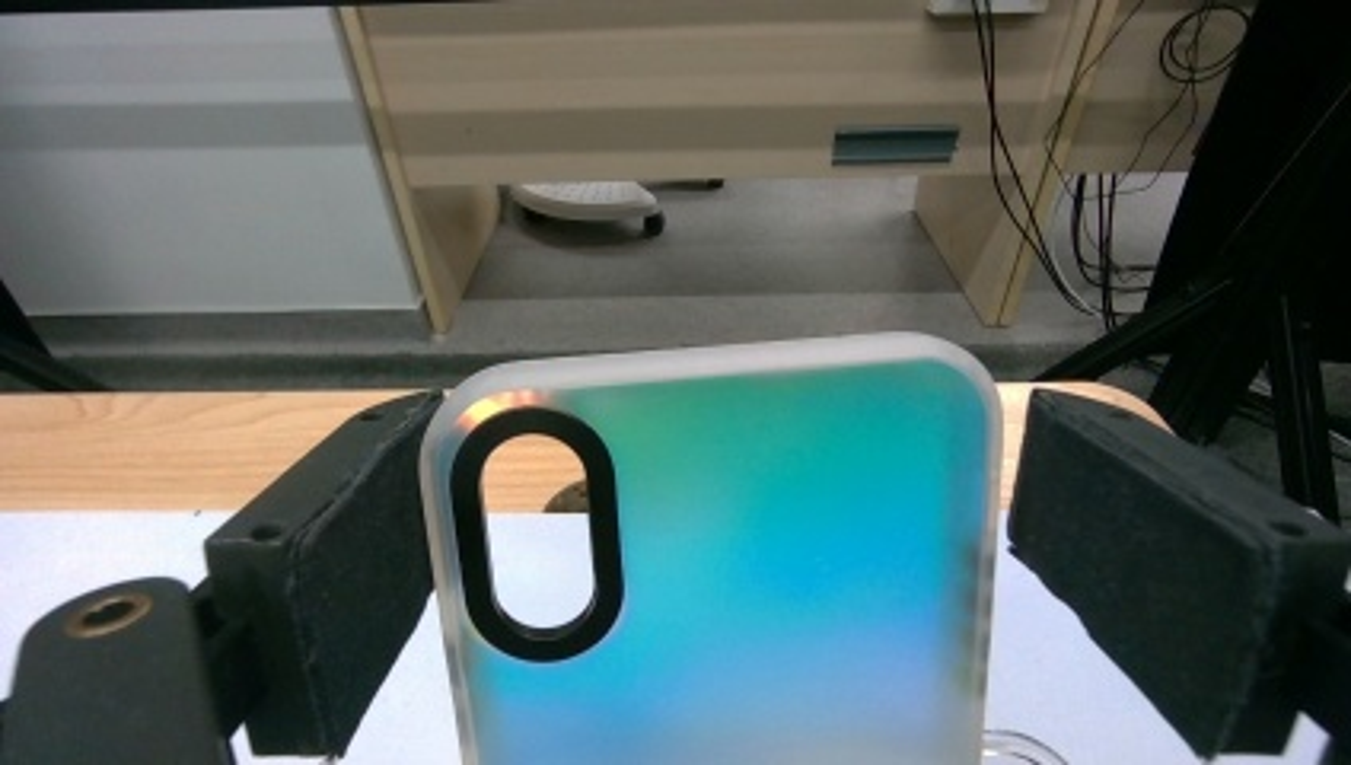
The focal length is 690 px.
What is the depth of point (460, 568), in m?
0.08
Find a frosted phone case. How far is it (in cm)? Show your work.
Pixel: (775, 639)
Edge pixels: (434, 549), (989, 549)
Span in the image = 989 - 434 = 555 px
Actual span: about 6.7 cm
Depth = focal length * actual span / span in the image = 690 * 6.7 / 555 = 8.3 cm
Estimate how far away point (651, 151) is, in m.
1.24
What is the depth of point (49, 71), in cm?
114.3
